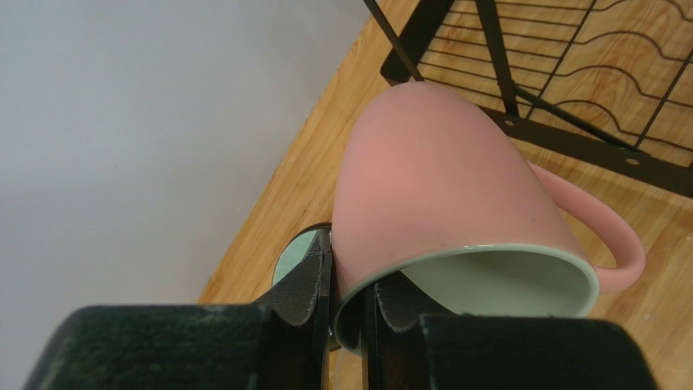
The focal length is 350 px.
Query: What's farther from the viewpoint: point [638, 299] or point [477, 89]?
Result: point [477, 89]
Query: Could you tell me how far apart point [433, 283] and point [619, 253] really are in mm? Leave out the unit.
Result: 71
Query: Camera distance of point [433, 283] in mm? Leave out the unit.
Result: 154
